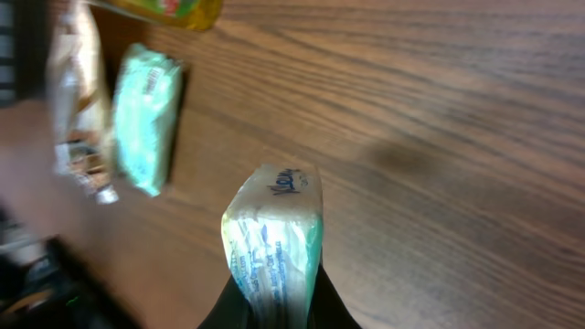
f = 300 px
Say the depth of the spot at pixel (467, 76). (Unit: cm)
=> That's 15.4 cm.
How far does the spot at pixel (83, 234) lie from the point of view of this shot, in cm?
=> I'd estimate 42.5 cm.
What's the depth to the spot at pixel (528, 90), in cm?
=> 14.1 cm from the camera.
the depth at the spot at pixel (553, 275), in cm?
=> It's about 14.5 cm away.
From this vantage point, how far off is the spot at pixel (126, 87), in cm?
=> Approximately 27.5 cm.
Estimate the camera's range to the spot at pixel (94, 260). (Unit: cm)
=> 41.4 cm from the camera.
